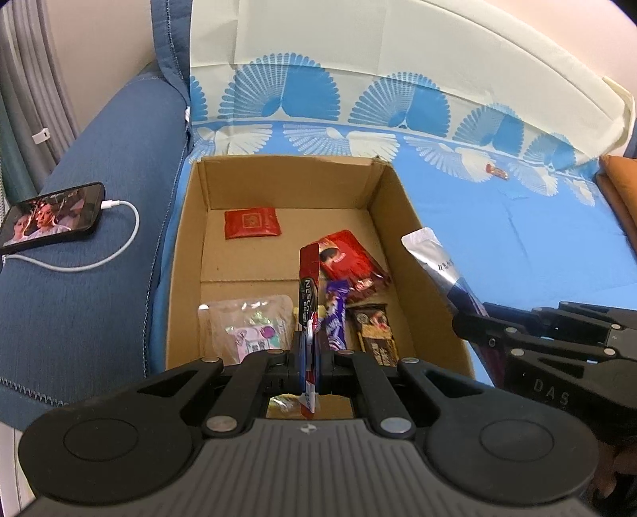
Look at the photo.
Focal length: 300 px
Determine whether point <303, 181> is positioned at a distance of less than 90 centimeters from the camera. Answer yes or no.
yes

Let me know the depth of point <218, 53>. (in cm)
47.0

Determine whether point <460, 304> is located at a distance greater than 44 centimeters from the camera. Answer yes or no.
no

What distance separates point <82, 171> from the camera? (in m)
0.301

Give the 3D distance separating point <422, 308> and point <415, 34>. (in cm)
59.7

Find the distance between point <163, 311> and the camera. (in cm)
36.2

